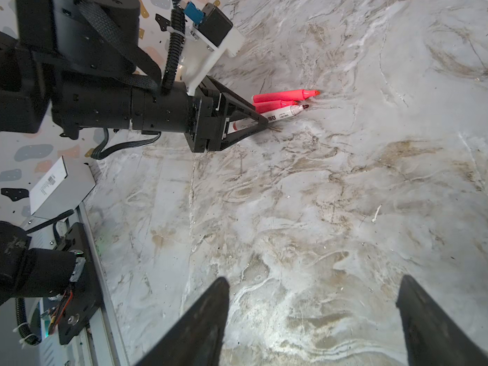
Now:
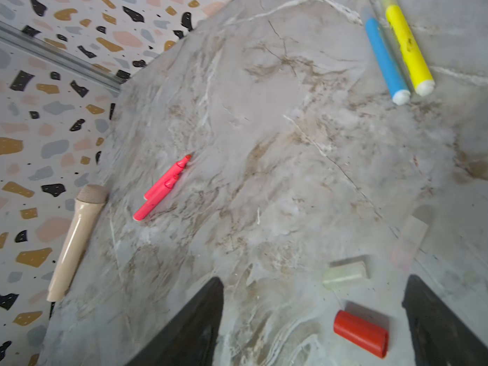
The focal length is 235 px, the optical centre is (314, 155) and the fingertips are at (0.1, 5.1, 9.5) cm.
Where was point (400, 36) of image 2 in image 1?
out of view
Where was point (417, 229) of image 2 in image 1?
out of view
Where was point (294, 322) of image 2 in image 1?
[375, 346]
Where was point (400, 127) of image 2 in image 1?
out of view
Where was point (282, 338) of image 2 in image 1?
[354, 347]
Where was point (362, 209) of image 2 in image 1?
out of view
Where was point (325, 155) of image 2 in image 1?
out of view
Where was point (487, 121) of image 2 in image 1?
out of view
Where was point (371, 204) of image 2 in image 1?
out of view
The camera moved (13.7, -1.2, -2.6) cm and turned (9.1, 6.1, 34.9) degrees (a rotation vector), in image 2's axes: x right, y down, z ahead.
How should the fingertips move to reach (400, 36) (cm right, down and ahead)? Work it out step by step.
Match in image 1: out of view, so can't triangulate
Depth by eye: about 21.8 cm
Right of the camera: about 8.0 cm
Down from the camera: about -10.2 cm
Offset = (right, down, depth) - fingertips = (8.0, -10.2, 21.8) - (0.1, 5.1, 9.5) = (7.9, -15.3, 12.3) cm
Between the fingers? no
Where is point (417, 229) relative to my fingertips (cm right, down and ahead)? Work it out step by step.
Match in image 1: out of view, so can't triangulate
Depth by eye: about 17.3 cm
Right of the camera: about 7.6 cm
Down from the camera: about 5.1 cm
Offset = (right, down, depth) - fingertips = (7.6, 5.1, 17.3) - (0.1, 5.1, 9.5) = (7.5, 0.0, 7.8) cm
Between the fingers? no
